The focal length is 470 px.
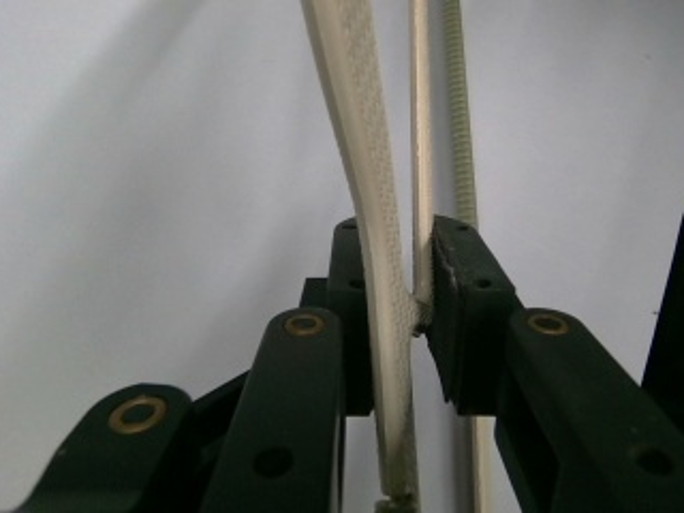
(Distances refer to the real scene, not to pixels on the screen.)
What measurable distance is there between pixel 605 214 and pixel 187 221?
146mm

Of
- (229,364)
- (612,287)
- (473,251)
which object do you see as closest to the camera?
(473,251)

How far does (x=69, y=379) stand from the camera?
125mm

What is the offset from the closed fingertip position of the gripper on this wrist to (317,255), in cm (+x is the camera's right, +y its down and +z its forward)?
(-2.4, -0.8, 3.1)

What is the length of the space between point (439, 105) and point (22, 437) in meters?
0.158

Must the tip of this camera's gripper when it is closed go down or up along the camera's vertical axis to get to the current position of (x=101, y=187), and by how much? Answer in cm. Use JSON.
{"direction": "up", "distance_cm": 2.8}

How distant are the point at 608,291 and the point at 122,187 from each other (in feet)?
0.534

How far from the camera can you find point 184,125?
147mm

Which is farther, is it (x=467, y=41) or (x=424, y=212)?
(x=467, y=41)

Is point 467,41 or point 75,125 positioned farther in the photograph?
point 467,41

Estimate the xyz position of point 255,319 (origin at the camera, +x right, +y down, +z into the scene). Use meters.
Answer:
(-0.025, 0.018, 0.137)

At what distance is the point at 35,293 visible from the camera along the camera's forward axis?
0.129 m

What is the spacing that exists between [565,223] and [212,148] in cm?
12.3

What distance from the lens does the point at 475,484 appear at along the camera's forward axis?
136 mm

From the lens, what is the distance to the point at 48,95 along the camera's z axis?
14.2 centimetres

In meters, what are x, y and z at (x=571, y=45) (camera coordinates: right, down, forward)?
(0.093, -0.085, 0.181)

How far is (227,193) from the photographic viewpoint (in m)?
0.144

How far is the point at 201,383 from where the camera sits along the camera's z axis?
13.0 centimetres

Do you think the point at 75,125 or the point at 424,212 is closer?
the point at 424,212

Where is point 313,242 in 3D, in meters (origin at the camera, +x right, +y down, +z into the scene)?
(-0.009, -0.004, 0.145)

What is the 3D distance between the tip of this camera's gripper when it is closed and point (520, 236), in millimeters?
65

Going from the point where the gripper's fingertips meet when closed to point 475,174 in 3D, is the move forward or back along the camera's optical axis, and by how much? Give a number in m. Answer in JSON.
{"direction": "forward", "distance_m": 0.047}

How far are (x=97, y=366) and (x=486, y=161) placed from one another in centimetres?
13.7

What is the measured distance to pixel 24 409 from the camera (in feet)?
0.399

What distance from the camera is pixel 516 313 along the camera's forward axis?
77mm

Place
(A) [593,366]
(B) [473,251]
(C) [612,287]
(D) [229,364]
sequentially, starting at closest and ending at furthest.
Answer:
1. (A) [593,366]
2. (B) [473,251]
3. (D) [229,364]
4. (C) [612,287]

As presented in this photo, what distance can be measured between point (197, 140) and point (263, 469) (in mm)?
117
